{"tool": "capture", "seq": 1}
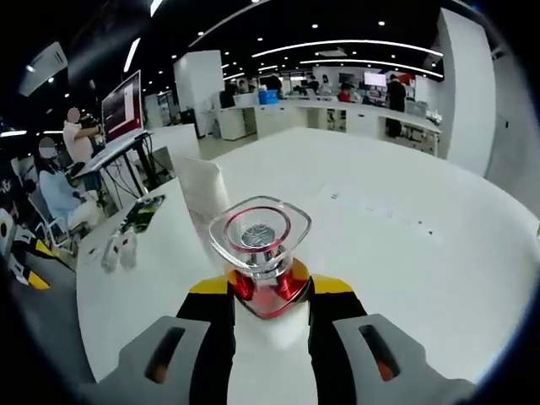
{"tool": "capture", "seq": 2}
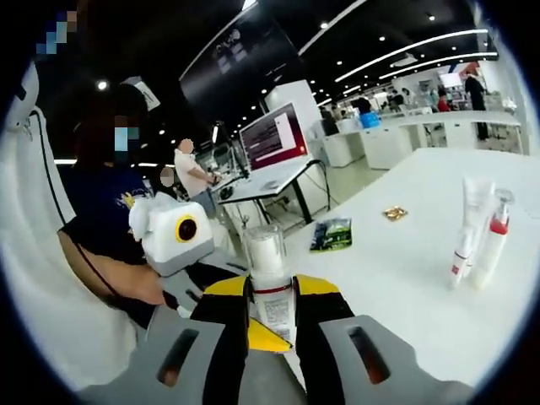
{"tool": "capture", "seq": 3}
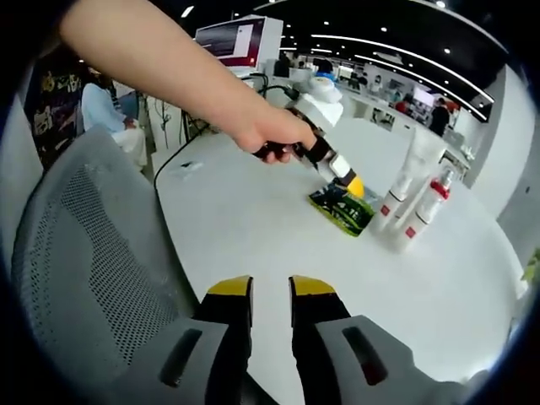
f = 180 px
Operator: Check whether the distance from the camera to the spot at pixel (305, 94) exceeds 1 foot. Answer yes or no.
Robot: no
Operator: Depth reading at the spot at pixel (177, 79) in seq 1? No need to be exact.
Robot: 12 feet
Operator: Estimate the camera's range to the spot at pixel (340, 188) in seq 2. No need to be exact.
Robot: 9 feet
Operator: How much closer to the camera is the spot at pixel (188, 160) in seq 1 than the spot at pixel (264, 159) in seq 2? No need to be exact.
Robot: 2 feet
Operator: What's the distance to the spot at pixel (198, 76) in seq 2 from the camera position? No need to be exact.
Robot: 2 feet
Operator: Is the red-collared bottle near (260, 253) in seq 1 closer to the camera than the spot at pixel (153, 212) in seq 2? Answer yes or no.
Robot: yes
